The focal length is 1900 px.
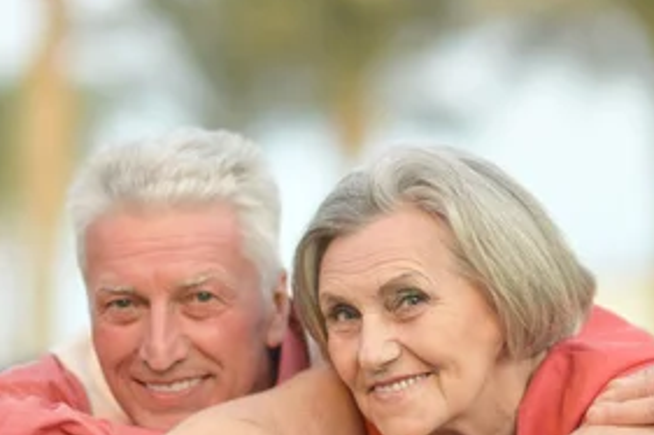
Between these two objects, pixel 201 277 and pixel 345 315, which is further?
pixel 201 277

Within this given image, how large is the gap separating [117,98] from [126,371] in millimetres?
26674

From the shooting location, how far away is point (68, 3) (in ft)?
66.1

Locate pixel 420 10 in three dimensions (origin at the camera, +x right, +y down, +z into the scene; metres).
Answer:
(1.14, -2.54, 23.29)

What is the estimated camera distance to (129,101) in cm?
2814

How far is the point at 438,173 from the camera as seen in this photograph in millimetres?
2746

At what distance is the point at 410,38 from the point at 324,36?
3.87ft

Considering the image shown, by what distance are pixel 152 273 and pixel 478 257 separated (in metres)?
0.78

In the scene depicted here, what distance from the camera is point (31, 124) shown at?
20.2 meters

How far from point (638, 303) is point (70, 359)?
31.5 m

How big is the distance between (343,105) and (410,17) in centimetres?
247

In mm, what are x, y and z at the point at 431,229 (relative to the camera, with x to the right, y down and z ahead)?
(150, 17, 2720)

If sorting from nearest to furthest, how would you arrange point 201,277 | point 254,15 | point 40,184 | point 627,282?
1. point 201,277
2. point 40,184
3. point 254,15
4. point 627,282

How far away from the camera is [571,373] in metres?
2.80

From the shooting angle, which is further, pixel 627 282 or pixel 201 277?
pixel 627 282

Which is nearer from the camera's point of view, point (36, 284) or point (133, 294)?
point (133, 294)

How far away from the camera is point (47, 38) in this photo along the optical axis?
2004 cm

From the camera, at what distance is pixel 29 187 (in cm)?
1989

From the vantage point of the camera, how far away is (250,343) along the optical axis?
11.0 ft

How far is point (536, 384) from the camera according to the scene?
9.23 feet

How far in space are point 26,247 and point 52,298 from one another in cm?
61

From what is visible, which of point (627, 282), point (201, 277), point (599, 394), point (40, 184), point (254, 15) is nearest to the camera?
point (599, 394)

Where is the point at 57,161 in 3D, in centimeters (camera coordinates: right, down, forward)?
(-284, -59, 2000)
